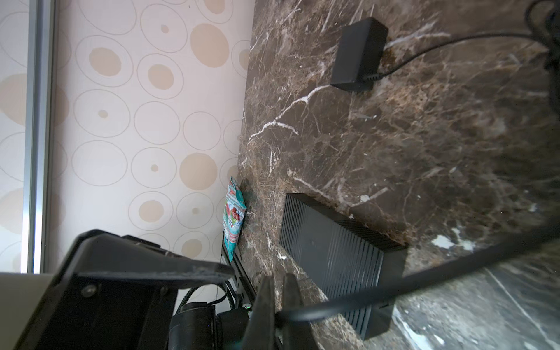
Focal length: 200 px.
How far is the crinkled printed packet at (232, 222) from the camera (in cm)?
48.8
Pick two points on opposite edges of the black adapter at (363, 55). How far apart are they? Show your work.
Real span ≈ 4.0 cm
Endpoints: (338, 48), (380, 60)
Span in the image = √((380 − 338)² + (60 − 48)²) = 44 px
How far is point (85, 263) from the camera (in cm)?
10.4
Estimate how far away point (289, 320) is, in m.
0.07
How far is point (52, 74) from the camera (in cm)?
41.6
